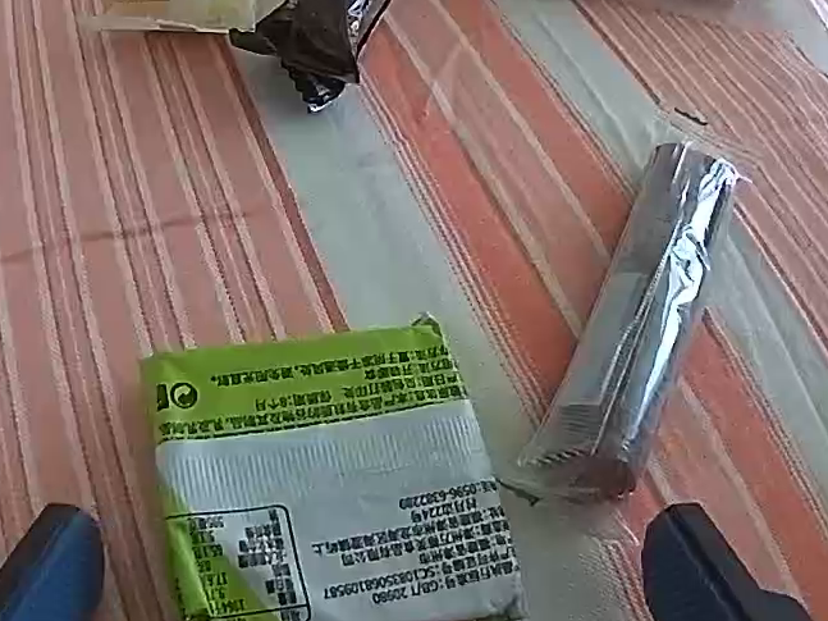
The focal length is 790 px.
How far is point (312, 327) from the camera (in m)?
0.15
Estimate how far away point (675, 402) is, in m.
0.15
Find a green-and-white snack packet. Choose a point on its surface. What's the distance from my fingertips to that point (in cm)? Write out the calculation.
Where the fingertips would meet: pixel (366, 505), depth: about 13.1 cm
Green-and-white snack packet: pixel (325, 475), depth: about 11.8 cm
Forward = object depth - fingertip depth = 11.8 - 13.1 = -1.3 cm
Right of the fingertips: about -0.6 cm
Down from the fingertips: about -0.8 cm
Straight-line distance = sqrt(forward^2 + right^2 + down^2) = sqrt((-1.3)^2 + (-0.6)^2 + (-0.8)^2) = 1.6 cm
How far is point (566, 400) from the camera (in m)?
0.14
